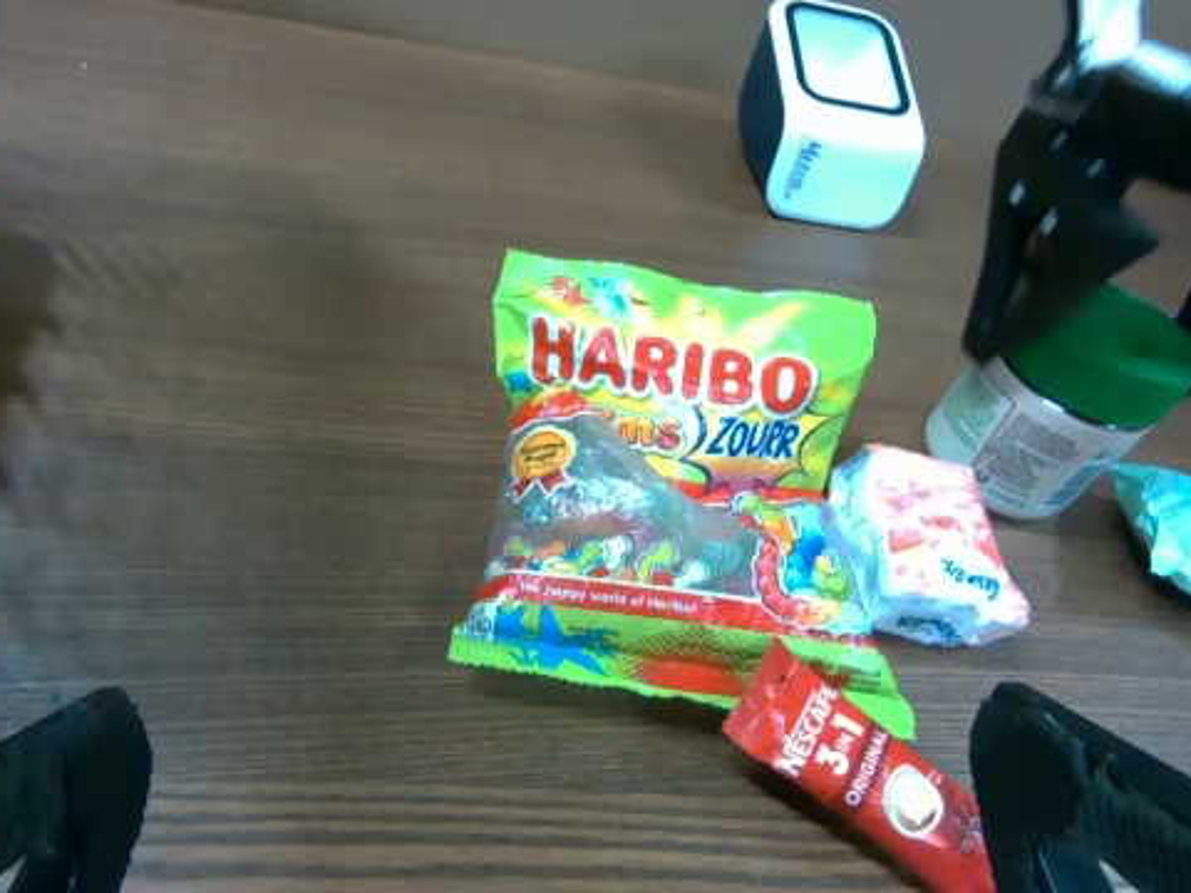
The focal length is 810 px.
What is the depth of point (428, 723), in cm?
23.1
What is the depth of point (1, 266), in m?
0.32
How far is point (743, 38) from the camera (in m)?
0.57
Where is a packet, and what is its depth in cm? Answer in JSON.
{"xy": [720, 370], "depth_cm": 29.3}
